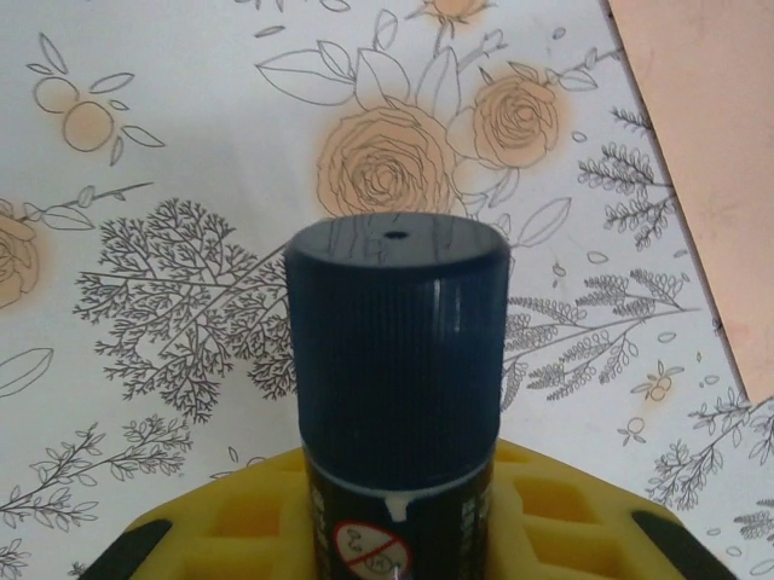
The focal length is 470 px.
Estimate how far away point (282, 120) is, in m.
0.126
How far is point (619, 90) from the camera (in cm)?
14.0
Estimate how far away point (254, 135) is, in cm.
12.5
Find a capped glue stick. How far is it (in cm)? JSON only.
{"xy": [398, 364], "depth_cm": 4.4}
